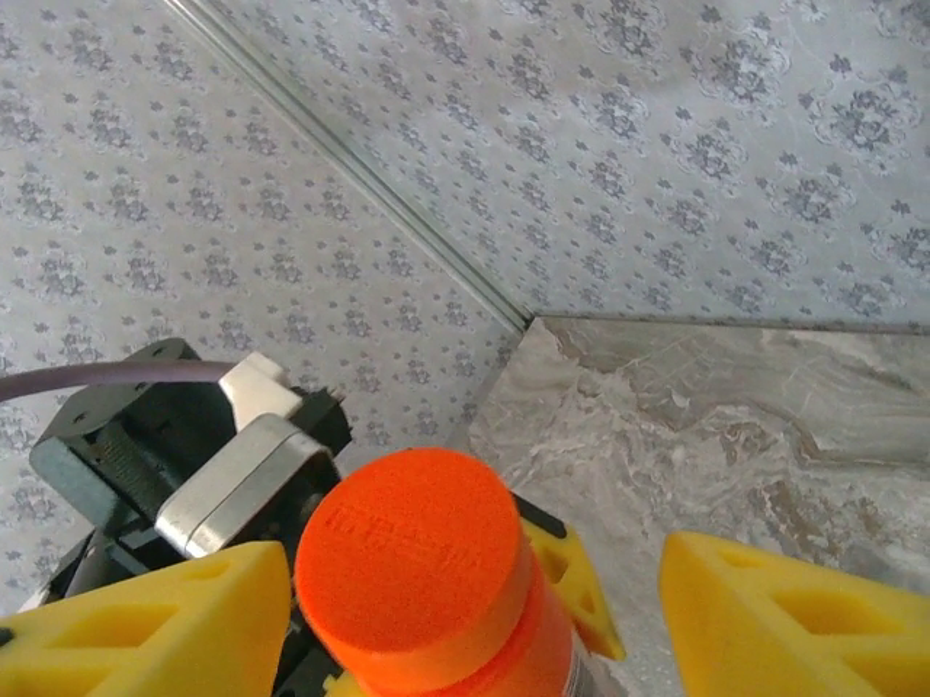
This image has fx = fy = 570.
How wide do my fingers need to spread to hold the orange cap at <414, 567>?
4.7 centimetres

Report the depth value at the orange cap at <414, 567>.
11.5 centimetres

